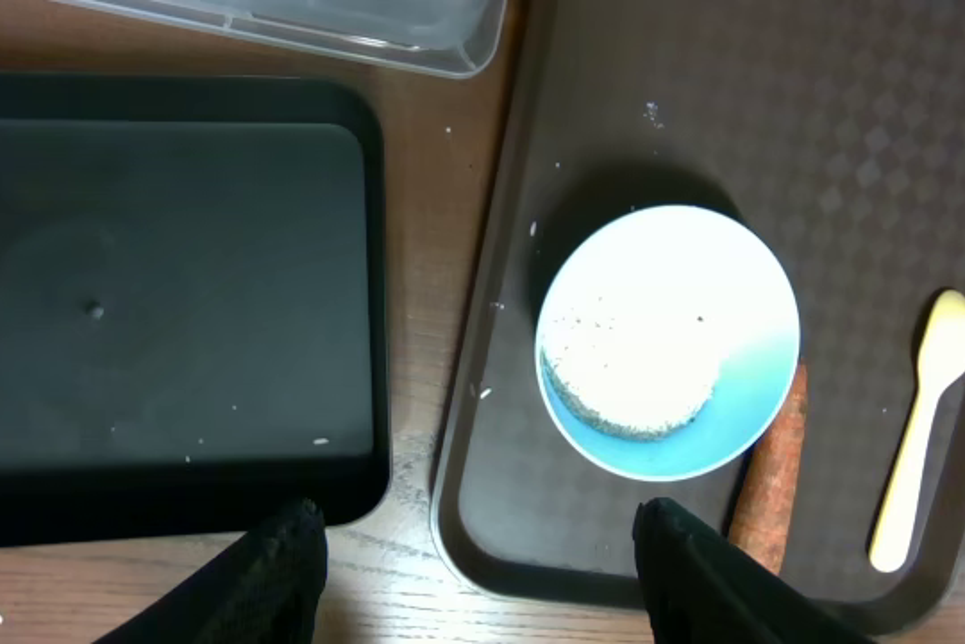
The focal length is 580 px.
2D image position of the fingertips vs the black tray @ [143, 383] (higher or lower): Lower.
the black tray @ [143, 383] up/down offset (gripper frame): 2.8 inches down.
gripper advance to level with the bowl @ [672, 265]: 7.6 inches.
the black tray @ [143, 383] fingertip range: 9.1 inches.
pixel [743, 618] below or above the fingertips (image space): Below.
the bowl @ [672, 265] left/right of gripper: Right.
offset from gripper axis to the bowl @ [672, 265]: 3.8 inches right and 1.0 inches down.
